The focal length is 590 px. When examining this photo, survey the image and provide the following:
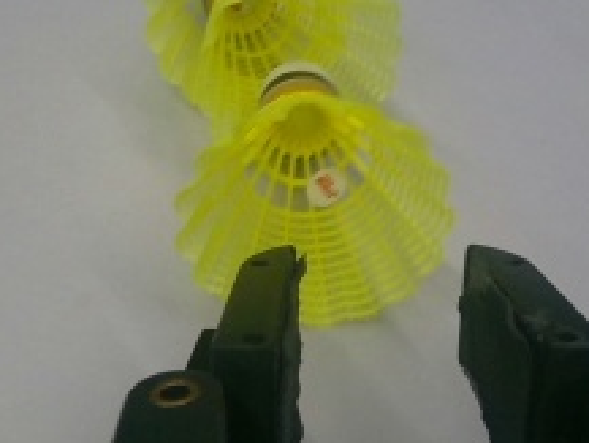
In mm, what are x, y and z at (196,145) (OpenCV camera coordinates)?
(-32, -25, 198)

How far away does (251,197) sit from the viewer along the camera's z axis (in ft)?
0.514

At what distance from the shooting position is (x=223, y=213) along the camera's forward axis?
0.158 metres

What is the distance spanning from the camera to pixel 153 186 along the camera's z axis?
0.606 ft

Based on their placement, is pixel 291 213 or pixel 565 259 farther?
pixel 565 259

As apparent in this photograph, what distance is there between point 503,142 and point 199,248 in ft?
0.390

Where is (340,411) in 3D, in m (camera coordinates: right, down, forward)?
(0.012, 0.047, 0.143)

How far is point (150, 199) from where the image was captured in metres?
0.181

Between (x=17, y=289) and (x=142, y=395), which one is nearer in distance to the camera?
(x=142, y=395)

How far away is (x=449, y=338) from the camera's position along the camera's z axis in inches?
6.27

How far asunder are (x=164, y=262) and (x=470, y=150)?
0.371 ft

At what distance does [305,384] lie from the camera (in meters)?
0.147

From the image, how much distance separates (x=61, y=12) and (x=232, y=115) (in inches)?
3.75

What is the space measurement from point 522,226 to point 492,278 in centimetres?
10.7

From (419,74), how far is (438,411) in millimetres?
138

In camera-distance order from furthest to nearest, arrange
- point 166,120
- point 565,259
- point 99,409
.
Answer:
point 166,120
point 565,259
point 99,409

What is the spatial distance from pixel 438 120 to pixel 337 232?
0.263ft

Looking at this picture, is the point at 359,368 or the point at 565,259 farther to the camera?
the point at 565,259

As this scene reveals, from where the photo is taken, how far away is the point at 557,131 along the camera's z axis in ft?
0.718

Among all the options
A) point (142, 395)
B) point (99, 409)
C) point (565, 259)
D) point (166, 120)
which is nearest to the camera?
point (142, 395)

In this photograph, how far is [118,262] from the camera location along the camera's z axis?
166mm

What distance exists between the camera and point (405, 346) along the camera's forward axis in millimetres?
157

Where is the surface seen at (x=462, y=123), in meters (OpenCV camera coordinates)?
(0.062, -0.036, 0.217)
